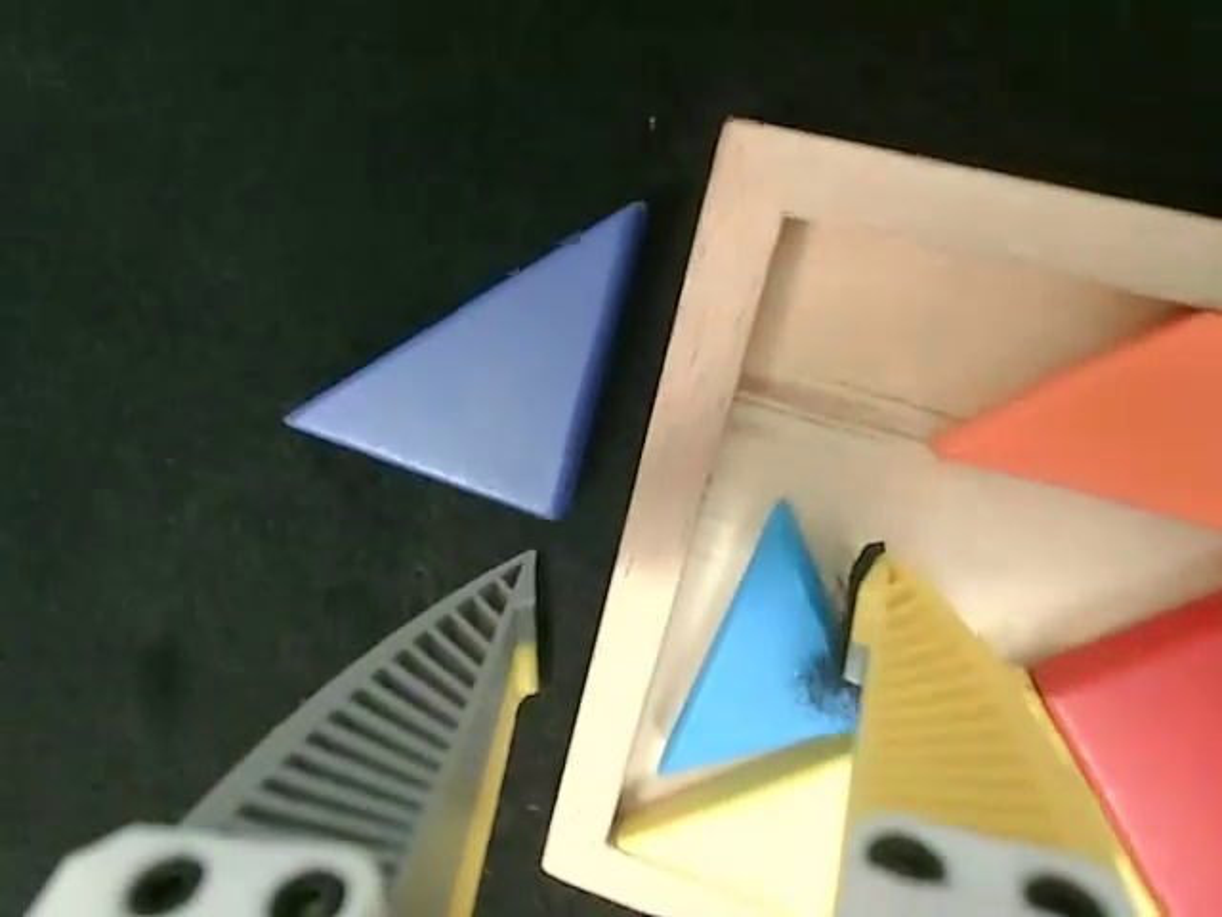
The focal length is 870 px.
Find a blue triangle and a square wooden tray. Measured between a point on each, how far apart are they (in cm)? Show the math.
Blue triangle: pixel (482, 405), depth ≈ 12.7 cm
Square wooden tray: pixel (875, 295), depth ≈ 11.4 cm
Offset across the image ≈ 5.5 cm
Depth offset = 12.7 - 11.4 = 1.3 cm
Straight-line distance = sqrt(offset across the image^2 + depth offset^2) = sqrt(5.5^2 + 1.3^2) = 5.7 cm
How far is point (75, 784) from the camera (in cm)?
18.0
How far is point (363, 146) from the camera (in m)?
0.128
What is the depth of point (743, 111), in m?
0.114
